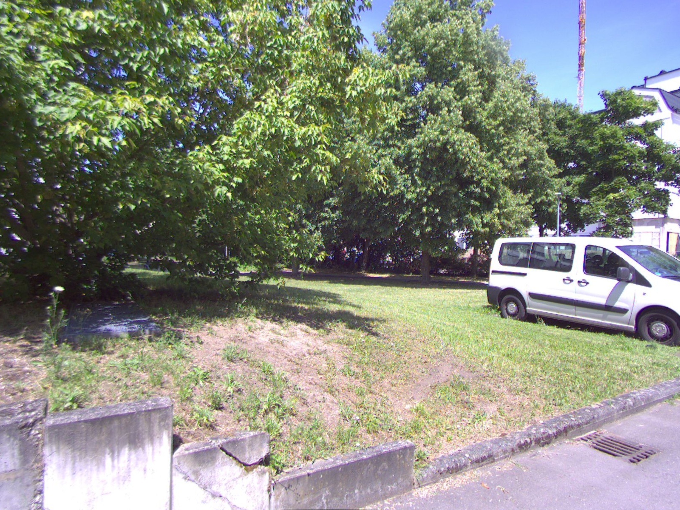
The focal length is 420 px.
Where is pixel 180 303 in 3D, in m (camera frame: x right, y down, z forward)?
(-2.02, 0.59, 5.27)

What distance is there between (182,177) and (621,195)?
75.4 ft

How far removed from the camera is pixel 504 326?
740 cm

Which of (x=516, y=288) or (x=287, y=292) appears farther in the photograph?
(x=516, y=288)

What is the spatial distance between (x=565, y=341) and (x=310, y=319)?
389 centimetres

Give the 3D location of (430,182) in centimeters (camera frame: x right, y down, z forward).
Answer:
(342, -266, 1596)

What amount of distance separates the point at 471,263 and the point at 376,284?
10.7 meters

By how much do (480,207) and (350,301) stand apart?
1076 cm

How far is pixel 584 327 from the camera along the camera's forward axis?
28.8 ft

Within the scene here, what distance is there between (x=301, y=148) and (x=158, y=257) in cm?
214

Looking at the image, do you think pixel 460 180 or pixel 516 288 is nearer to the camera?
pixel 516 288

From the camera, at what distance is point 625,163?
70.0 ft

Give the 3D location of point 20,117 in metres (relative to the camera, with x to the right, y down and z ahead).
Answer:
(-2.38, -0.98, 3.08)

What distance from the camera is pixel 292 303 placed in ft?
21.2

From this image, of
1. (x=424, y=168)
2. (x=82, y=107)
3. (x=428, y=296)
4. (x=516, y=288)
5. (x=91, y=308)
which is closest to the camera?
(x=82, y=107)

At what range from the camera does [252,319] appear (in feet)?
15.7

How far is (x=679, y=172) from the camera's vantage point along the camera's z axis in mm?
19801

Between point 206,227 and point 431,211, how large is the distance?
1195 centimetres

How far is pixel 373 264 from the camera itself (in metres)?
30.4

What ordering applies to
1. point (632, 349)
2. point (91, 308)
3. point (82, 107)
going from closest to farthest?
point (82, 107) → point (91, 308) → point (632, 349)

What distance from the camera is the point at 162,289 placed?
20.7ft

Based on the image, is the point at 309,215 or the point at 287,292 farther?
the point at 309,215

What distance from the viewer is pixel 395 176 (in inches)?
660
